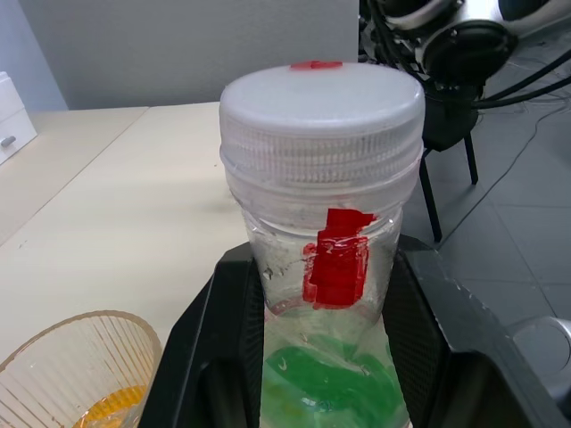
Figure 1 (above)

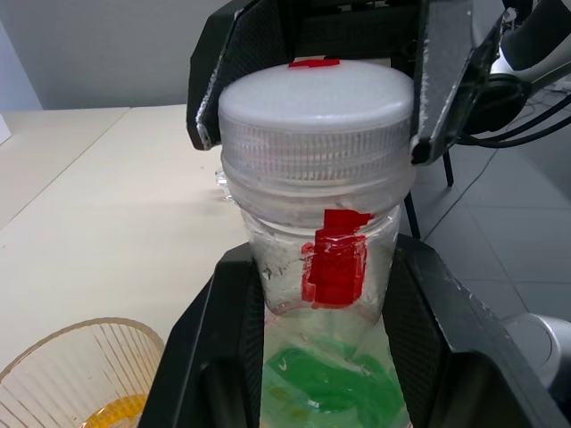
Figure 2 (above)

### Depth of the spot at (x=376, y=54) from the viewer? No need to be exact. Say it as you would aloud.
eleven centimetres

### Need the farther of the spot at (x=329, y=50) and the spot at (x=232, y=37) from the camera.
the spot at (x=329, y=50)

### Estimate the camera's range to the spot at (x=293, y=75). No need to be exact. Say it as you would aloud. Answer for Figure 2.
seven centimetres

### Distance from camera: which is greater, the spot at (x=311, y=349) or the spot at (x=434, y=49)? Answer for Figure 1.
the spot at (x=434, y=49)

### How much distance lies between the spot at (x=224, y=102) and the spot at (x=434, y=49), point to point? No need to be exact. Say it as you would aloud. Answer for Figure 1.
twenty-six centimetres

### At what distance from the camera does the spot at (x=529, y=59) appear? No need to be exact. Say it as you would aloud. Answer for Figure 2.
twenty-five centimetres

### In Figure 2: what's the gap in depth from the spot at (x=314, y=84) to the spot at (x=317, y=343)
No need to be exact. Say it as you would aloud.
two centimetres

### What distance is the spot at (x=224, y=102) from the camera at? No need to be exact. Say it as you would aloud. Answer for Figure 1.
six centimetres

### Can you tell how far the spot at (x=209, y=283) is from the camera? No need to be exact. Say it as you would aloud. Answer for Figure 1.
seven centimetres

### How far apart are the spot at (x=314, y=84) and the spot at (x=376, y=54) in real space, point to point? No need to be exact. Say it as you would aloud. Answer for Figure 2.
six centimetres

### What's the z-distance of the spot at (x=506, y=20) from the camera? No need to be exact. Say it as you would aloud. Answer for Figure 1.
twenty-four centimetres

